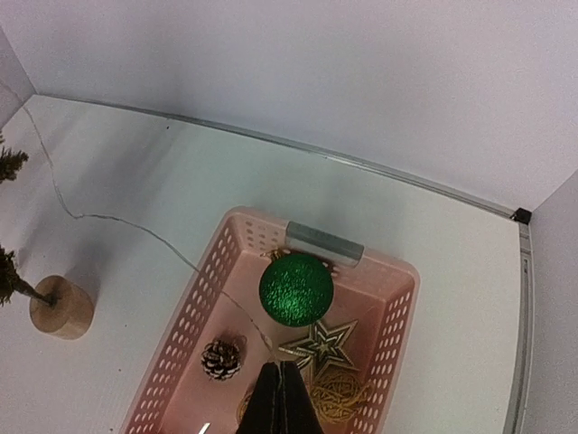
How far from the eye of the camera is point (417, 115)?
378 mm

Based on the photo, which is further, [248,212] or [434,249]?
[434,249]

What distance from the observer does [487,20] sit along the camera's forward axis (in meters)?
0.234

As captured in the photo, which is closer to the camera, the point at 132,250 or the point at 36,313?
the point at 36,313

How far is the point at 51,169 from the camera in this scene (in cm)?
45.5

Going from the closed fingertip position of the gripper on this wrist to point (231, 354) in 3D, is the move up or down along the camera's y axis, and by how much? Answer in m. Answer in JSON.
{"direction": "down", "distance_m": 0.088}

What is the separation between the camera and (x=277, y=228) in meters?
0.315

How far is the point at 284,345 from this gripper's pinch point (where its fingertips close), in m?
0.247

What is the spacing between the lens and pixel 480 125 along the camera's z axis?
1.137 ft

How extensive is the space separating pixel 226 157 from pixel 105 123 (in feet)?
0.886

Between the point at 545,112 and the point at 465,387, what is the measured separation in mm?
360

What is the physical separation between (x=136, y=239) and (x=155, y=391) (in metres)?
0.212

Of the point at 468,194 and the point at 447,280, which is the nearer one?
the point at 447,280

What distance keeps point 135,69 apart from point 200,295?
0.417 meters

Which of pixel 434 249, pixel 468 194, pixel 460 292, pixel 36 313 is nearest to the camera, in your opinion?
pixel 36 313

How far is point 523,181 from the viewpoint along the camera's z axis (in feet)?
1.265

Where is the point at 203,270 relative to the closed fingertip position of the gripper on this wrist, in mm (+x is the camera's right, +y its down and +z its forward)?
(-77, 0, 201)

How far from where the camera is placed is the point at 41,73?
21.00 inches

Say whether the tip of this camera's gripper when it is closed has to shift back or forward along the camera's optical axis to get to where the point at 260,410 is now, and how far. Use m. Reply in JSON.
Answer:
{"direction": "back", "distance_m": 0.028}

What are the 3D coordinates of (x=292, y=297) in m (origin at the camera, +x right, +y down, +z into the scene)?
(0.009, 0.076, 0.290)

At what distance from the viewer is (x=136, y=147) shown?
0.474 metres

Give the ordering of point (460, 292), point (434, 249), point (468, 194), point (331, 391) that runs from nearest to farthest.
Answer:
point (331, 391) < point (460, 292) < point (434, 249) < point (468, 194)

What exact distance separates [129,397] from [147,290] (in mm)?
135

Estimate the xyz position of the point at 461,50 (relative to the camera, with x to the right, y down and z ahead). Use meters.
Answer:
(0.202, -0.189, 0.277)

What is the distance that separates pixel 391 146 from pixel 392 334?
27.8 centimetres

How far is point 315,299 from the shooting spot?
0.291 metres

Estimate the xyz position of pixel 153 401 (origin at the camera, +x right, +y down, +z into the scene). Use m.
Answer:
(-0.125, 0.178, 0.247)
